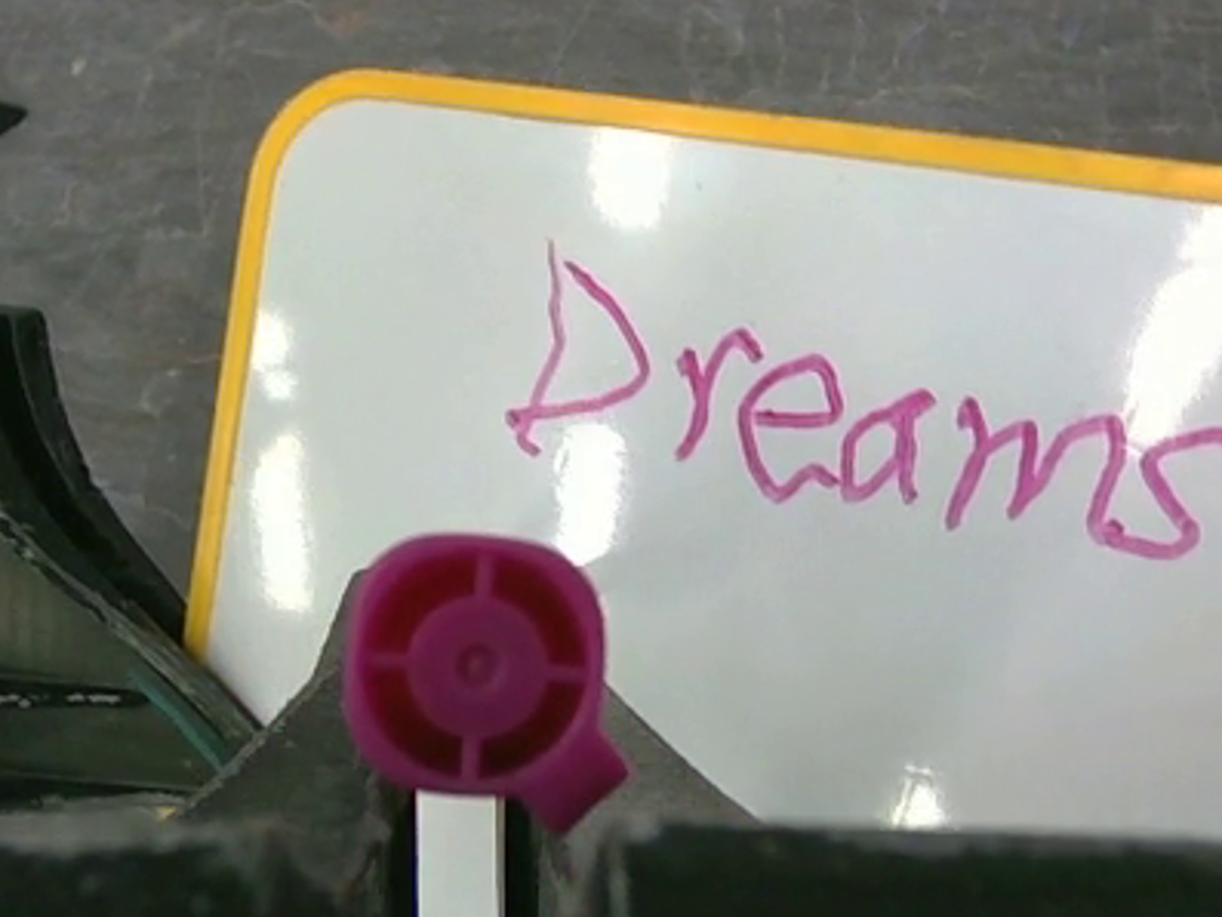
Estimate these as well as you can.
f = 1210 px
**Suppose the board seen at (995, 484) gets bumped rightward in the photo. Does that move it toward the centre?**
no

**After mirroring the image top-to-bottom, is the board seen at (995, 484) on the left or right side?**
right

